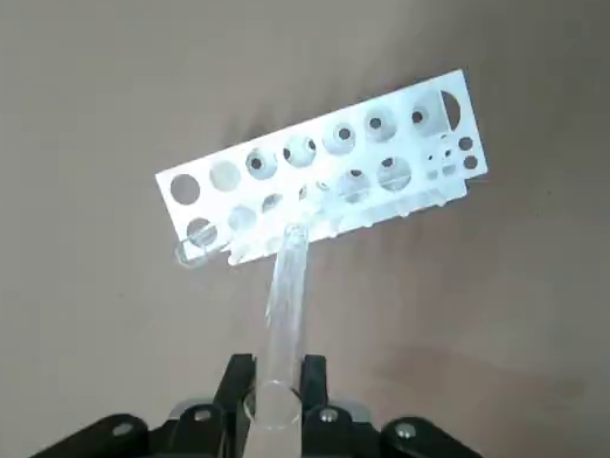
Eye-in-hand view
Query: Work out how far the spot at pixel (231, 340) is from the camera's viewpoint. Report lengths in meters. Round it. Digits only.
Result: 0.45
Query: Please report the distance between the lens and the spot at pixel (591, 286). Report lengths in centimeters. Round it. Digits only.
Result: 40
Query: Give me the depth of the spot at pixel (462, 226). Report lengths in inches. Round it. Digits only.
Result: 16
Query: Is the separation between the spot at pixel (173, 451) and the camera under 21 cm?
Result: Yep.
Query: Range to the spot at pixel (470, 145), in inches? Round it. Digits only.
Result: 12
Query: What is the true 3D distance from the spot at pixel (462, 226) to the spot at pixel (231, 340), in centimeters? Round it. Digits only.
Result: 25
